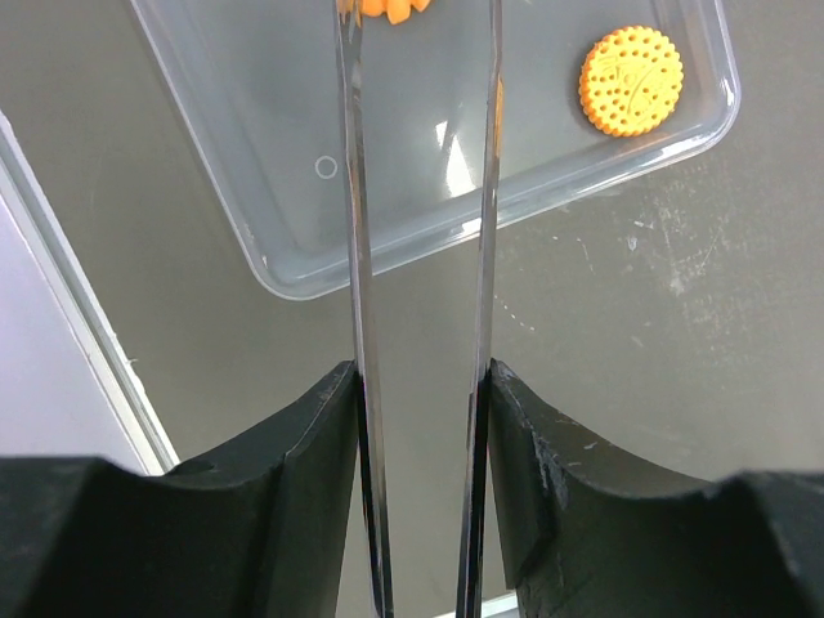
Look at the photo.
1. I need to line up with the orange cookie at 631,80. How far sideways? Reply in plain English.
Lining my fingers up with the orange cookie at 631,80 takes a sideways move of 3.8 in right.
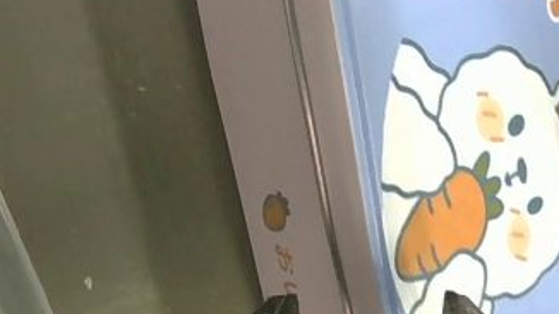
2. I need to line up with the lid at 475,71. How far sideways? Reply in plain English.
Lining my fingers up with the lid at 475,71 takes a sideways move of 1.0 in right.
